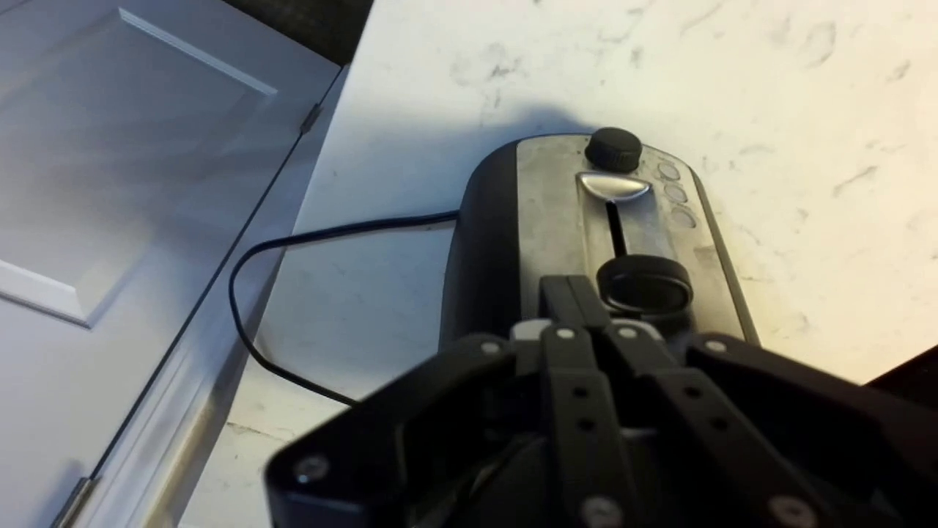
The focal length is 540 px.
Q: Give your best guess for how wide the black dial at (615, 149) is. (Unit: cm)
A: 2.8 centimetres, roughly.
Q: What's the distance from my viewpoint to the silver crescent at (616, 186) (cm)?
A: Roughly 27.8 centimetres.
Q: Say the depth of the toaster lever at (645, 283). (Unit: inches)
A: About 8.7 inches.
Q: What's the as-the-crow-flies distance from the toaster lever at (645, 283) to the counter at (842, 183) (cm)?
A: Roughly 21.4 centimetres.
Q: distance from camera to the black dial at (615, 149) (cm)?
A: Somewhere near 27.9 centimetres.
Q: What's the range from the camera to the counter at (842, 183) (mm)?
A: It's roughly 343 millimetres from the lens.
